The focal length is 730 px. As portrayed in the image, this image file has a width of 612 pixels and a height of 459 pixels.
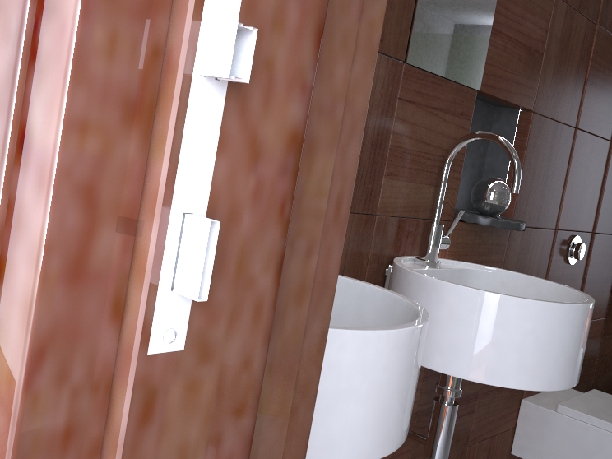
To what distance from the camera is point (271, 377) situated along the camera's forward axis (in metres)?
0.33

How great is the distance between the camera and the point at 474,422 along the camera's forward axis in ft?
6.72

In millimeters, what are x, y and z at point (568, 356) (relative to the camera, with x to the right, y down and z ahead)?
(492, 238, 1346)

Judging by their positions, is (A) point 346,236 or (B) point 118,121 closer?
(B) point 118,121

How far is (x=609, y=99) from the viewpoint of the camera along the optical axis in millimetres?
2333

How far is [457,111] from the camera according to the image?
5.45 ft

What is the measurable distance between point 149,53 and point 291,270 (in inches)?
5.1

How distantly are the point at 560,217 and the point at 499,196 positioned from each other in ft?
1.73

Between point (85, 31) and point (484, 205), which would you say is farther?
point (484, 205)

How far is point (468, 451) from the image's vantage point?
2057 millimetres

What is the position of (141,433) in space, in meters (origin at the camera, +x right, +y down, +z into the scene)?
(-0.05, 0.07, 0.25)

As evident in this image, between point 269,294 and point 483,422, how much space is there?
77.3 inches

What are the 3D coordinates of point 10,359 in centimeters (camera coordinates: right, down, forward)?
(-9, 4, 23)

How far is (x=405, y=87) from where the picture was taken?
1.50 m

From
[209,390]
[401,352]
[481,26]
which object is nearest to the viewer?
[209,390]

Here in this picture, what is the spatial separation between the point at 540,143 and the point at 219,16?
75.7 inches

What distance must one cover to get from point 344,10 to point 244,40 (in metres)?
0.10

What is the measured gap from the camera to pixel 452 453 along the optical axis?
199 cm

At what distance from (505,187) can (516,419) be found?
86 cm

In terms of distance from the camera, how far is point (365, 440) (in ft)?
2.89

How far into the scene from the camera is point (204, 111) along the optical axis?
24cm

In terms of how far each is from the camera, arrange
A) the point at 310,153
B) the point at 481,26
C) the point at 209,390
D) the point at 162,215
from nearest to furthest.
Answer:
the point at 162,215
the point at 209,390
the point at 310,153
the point at 481,26
